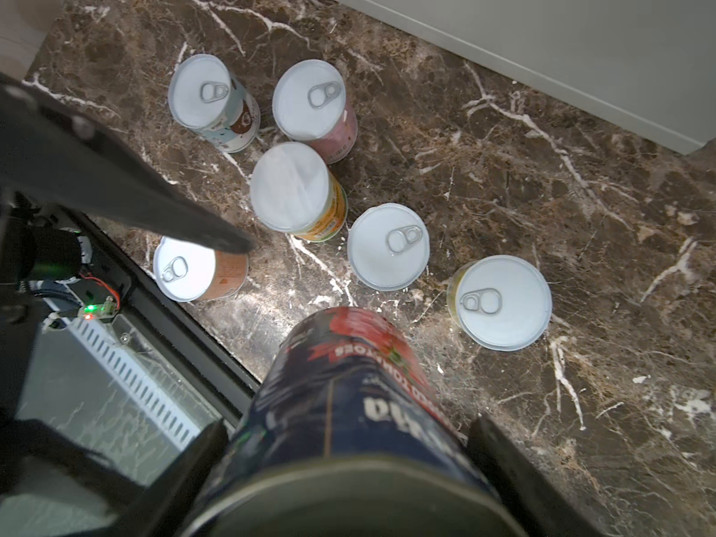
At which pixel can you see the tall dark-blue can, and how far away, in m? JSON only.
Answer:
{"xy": [348, 372], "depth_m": 0.077}

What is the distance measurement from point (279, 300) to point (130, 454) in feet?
0.89

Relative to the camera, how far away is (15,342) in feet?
0.36

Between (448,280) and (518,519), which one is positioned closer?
(518,519)

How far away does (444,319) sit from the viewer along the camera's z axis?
32.3 centimetres

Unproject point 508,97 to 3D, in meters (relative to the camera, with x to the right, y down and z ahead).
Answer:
(0.157, -0.169, 0.318)

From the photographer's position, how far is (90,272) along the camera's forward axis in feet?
1.27

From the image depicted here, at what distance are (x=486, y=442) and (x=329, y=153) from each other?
303mm

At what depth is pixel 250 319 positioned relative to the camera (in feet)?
1.19

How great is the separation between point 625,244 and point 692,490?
0.22 m

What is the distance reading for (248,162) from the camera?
367 millimetres

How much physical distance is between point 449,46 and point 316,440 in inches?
15.02

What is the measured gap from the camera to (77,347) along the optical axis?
399mm

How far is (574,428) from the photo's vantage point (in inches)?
11.80

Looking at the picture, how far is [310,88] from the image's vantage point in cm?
29.3

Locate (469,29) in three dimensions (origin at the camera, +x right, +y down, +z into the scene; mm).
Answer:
(107, -215, 289)

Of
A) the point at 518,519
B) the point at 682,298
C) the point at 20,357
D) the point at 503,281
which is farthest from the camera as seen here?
the point at 682,298

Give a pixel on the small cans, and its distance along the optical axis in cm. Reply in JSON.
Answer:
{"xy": [387, 246], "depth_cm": 27.7}

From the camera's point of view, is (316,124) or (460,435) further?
(460,435)
